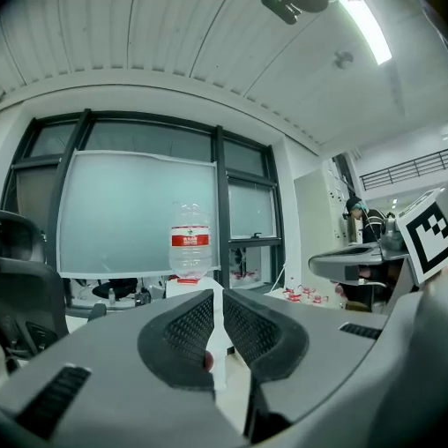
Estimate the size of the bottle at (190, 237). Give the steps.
Real size ≈ 39.4 cm
Opposite edges: (190, 204), (190, 279)
Size in the image = 279 − 204 = 75 px
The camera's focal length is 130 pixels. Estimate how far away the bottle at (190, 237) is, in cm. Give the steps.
Depth = focal length × real size ÷ size in the image = 130 × 39.4 ÷ 75 = 68.3 cm
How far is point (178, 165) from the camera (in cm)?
131.7
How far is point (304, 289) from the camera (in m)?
1.214
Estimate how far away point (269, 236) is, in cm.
171.1
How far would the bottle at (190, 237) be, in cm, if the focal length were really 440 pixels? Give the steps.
Depth = focal length × real size ÷ size in the image = 440 × 39.4 ÷ 75 = 231.1 cm
